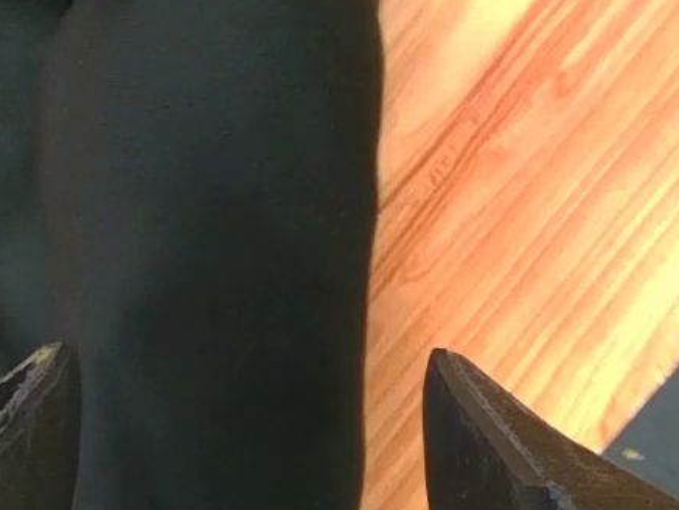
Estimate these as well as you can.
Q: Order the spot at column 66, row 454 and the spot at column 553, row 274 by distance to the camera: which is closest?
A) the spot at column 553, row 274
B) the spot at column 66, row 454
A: B
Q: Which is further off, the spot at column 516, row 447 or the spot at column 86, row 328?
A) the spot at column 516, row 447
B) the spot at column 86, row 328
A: B
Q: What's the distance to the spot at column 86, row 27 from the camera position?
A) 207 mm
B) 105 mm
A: A
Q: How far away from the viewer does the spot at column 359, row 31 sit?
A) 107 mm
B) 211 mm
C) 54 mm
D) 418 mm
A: B
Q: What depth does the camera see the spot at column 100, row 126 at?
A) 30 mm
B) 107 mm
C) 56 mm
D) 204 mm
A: D
